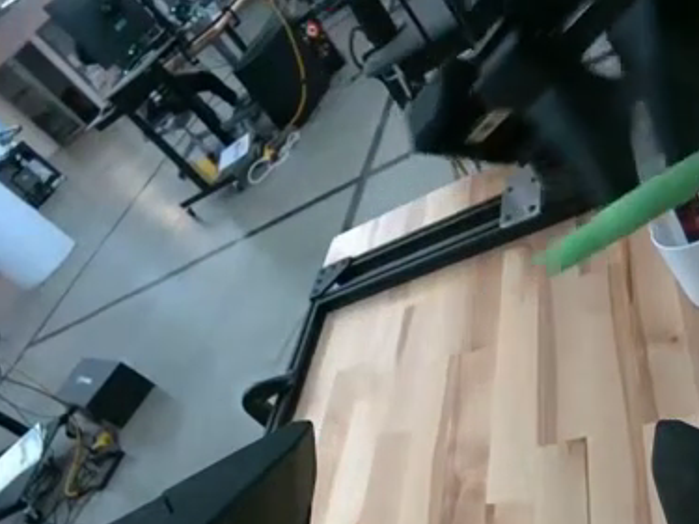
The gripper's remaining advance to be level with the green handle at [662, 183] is 3 inches.
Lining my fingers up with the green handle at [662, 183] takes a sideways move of 2 inches right.
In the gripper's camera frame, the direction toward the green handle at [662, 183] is up.
